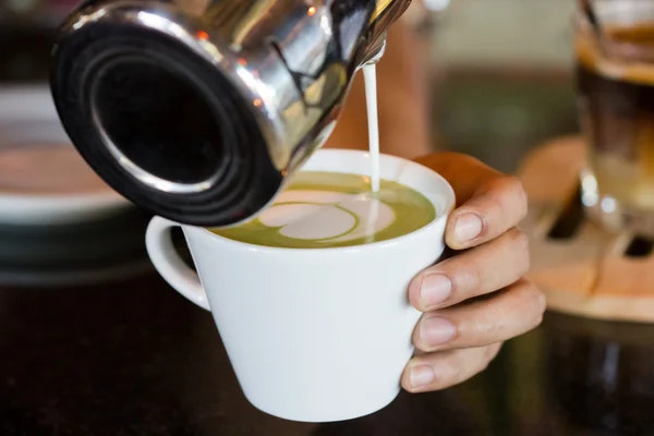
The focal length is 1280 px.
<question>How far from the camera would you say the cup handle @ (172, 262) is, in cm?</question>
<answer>About 45.0 centimetres</answer>
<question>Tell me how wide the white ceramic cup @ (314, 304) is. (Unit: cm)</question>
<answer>About 8.2 centimetres</answer>
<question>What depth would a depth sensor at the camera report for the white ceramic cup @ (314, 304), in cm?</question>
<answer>About 39.8 centimetres</answer>
